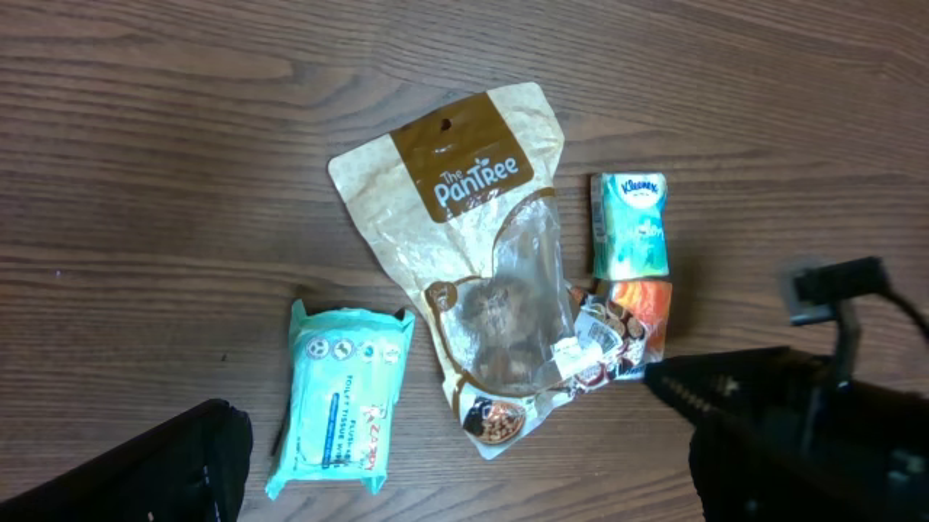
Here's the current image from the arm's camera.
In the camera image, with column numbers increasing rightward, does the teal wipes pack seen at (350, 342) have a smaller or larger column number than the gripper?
Smaller.

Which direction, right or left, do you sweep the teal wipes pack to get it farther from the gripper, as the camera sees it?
Left.

